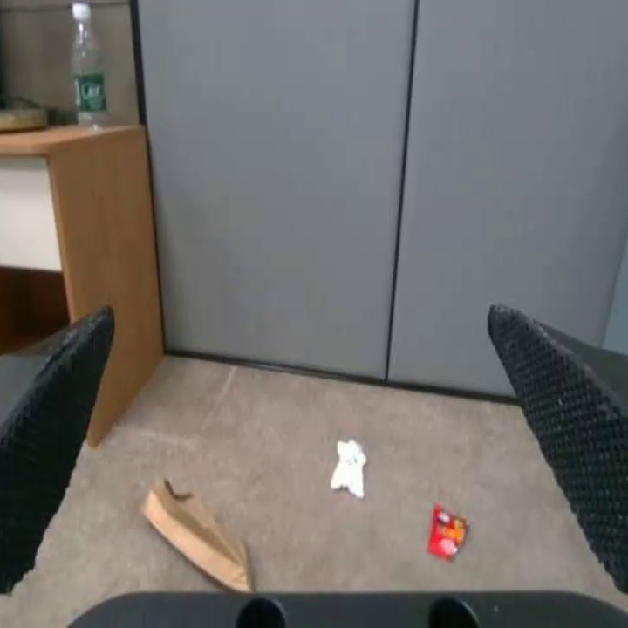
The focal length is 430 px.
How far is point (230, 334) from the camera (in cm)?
106.4
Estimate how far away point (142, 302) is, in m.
0.977
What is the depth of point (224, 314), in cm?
104.8
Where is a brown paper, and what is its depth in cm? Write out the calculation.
Pixel: (201, 535)
Opposite edges: (149, 490), (252, 581)
Apparent span = sqrt((252 - 149)**2 + (581 - 490)**2) = 137 px
Physical span ~ 20.5 cm
Depth = focal length * physical span / apparent span = 430 * 20.5 / 137 = 64.3 cm
